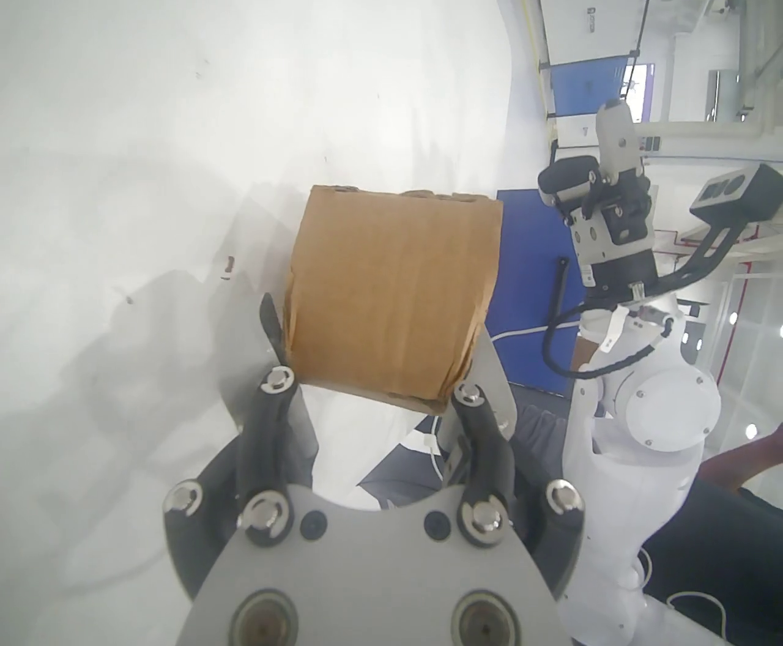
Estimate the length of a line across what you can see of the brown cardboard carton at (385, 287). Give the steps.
Physical size ~ 7.9 cm
Endpoints: (290, 265), (486, 312)
Size in the image = sqrt((486 - 290)**2 + (312 - 265)**2) = 202 px
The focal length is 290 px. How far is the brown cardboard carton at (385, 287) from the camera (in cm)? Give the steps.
Distance = focal length * physical size / size in the image = 290 * 7.9 / 202 = 11.3 cm
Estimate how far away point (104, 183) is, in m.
0.094
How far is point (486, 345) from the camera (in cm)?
11.7
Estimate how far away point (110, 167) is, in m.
0.094
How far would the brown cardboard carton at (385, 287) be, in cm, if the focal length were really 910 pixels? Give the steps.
Distance = focal length * physical size / size in the image = 910 * 7.9 / 202 = 35.6 cm
